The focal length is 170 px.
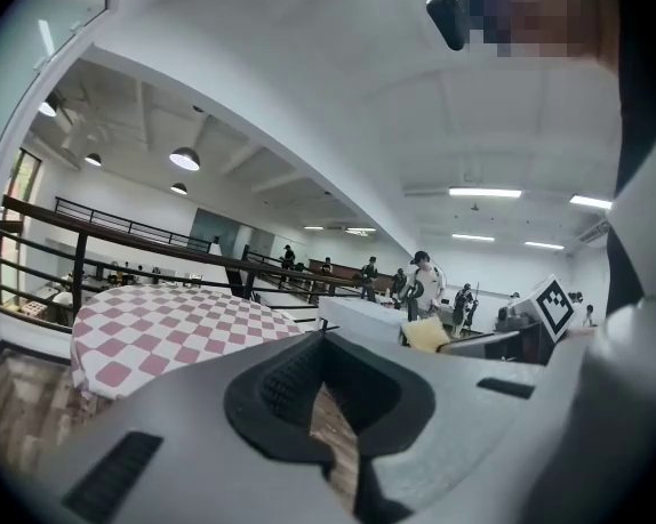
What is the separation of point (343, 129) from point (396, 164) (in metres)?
1.768

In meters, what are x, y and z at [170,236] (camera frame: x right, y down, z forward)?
(-4.780, -0.691, 4.065)

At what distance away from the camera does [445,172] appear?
9.721ft

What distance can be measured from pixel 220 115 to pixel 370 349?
1767 mm

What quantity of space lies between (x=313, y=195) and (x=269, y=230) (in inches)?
87.95

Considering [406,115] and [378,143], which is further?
[378,143]

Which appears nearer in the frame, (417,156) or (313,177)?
(313,177)

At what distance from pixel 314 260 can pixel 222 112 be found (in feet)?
18.196

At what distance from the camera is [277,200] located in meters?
5.984

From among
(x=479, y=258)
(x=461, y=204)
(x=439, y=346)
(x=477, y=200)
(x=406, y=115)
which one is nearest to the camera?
(x=439, y=346)

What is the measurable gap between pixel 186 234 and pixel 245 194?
2.432 metres

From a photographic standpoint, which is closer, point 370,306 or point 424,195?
point 370,306

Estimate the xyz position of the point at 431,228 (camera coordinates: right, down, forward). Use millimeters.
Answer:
(3539, -1087, 5338)

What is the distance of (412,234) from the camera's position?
492.3 centimetres

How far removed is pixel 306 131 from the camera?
1.534 meters

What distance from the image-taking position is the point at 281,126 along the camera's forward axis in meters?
1.301

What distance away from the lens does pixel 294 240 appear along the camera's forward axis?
251.17 inches

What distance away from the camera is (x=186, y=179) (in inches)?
154.86

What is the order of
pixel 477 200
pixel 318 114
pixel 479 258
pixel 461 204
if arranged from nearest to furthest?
pixel 318 114, pixel 477 200, pixel 461 204, pixel 479 258

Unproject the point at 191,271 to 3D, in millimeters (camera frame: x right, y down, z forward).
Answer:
(-4234, 350, 4494)

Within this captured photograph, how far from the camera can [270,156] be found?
362.5 centimetres

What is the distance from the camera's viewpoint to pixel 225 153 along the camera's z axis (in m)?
3.568

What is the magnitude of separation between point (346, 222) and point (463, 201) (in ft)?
12.844
